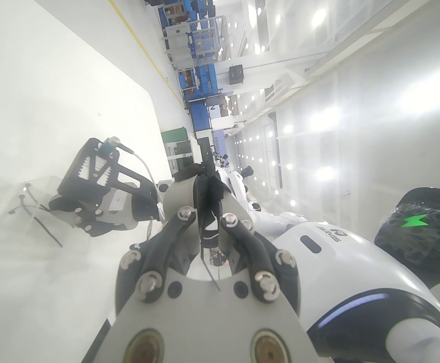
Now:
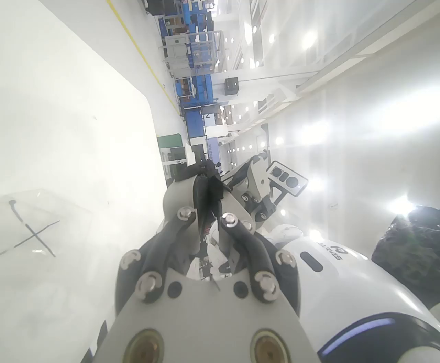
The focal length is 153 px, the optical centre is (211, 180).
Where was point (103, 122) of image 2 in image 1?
[107, 118]
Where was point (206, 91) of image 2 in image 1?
[210, 81]
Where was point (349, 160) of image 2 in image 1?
[363, 146]
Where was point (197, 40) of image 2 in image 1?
[199, 28]
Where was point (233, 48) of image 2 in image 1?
[236, 34]
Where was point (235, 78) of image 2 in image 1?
[240, 66]
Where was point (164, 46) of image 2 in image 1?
[165, 38]
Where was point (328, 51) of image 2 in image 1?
[339, 28]
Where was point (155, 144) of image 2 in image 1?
[159, 139]
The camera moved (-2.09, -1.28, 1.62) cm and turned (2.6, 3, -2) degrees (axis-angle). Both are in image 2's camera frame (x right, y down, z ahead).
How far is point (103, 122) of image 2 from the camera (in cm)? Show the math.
In image 1: (107, 118)
Lens distortion: small
Without the rotation = (107, 118) rotated by (-2.6, -3, 2) degrees = (99, 120)
Parallax in x = 99 − 103 = -4 px, too small to triangulate
Depth by eye ≈ 39.7 cm
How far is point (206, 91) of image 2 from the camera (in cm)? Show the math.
In image 1: (210, 81)
Lens distortion: small
Without the rotation = (210, 81) rotated by (-2.6, -3, 2) degrees = (205, 90)
Parallax in x = 205 − 206 = -1 px, too small to triangulate
Depth by eye ≈ 495.2 cm
